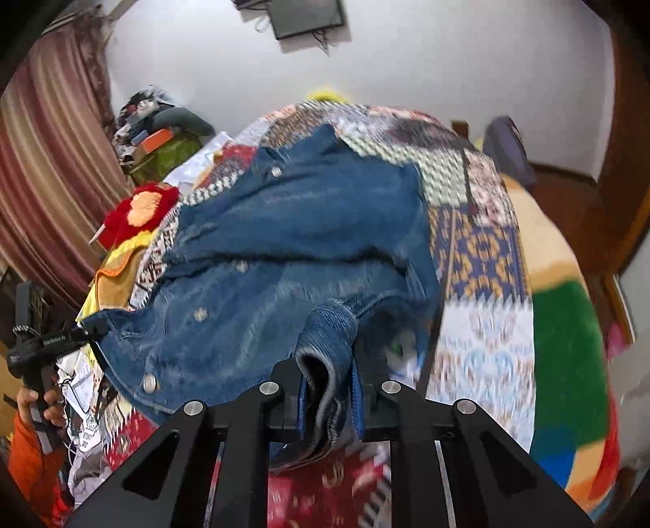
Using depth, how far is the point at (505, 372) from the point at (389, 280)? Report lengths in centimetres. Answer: 15.2 centimetres
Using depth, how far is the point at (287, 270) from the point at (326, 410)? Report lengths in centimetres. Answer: 23.4 centimetres
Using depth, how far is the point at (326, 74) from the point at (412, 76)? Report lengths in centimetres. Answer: 51.2 centimetres
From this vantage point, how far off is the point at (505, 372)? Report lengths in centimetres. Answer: 16.6 centimetres
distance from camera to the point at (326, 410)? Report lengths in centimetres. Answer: 8.8 centimetres
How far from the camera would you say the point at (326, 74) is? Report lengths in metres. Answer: 1.144 metres
